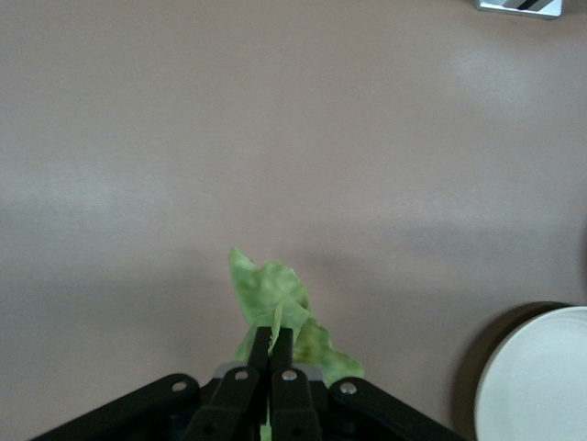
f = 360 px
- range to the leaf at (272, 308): 17.2 cm
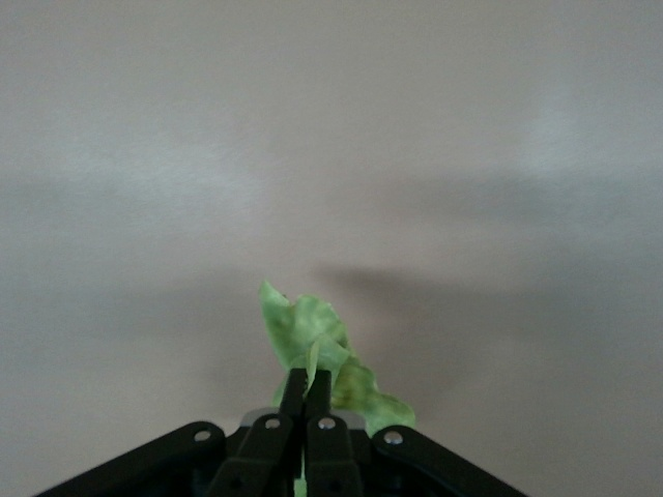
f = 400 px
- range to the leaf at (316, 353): 15.9 cm
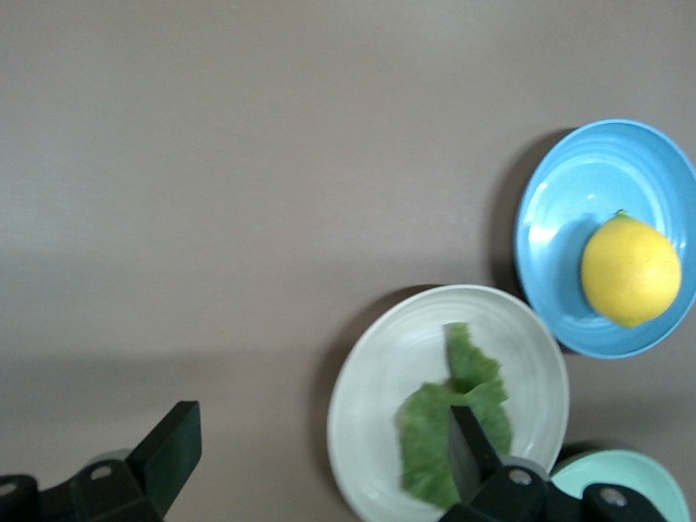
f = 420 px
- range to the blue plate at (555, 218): 35.2 cm
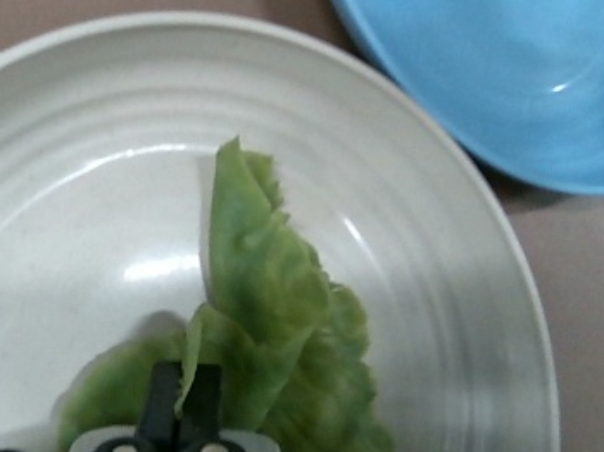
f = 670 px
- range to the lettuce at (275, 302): 17.2 cm
